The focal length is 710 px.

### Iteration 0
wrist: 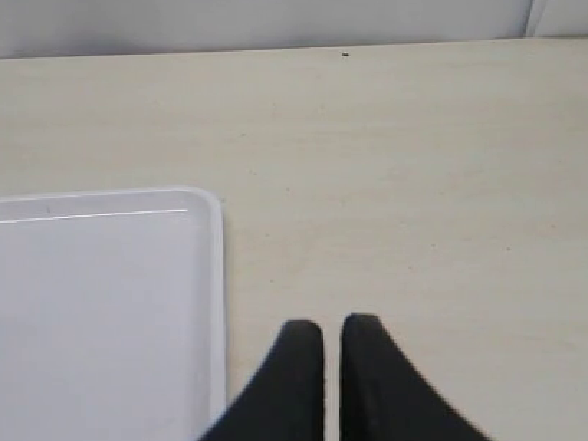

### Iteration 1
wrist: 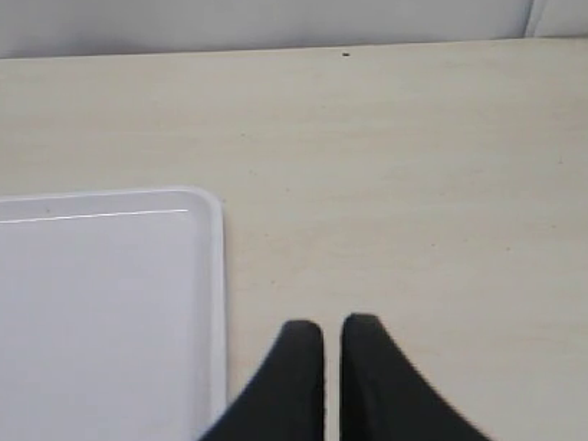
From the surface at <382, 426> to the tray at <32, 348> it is 14 inches.
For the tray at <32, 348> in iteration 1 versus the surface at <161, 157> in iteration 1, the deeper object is the surface at <161, 157> in iteration 1.
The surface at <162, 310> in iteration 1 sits 16 inches from the camera.
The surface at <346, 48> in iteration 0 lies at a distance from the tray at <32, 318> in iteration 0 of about 17 inches.
